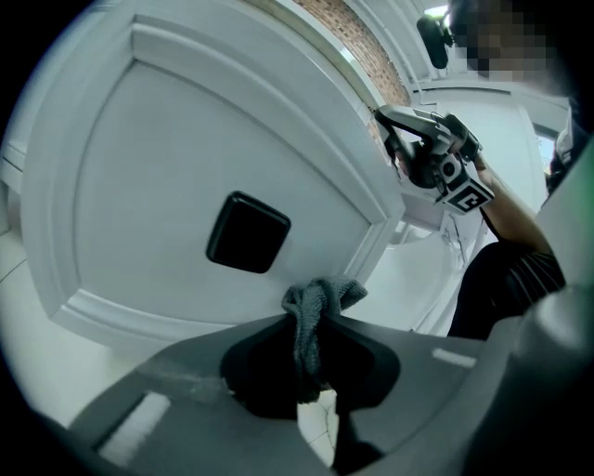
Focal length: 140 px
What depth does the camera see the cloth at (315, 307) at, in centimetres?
9.6 centimetres.
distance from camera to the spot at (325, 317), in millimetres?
89 millimetres.
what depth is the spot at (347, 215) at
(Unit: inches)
4.3 inches.
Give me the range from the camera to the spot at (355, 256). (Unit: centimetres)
13.4 centimetres.
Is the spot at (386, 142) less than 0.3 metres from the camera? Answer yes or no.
Yes.
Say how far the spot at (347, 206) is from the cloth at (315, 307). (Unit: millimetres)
81 millimetres.
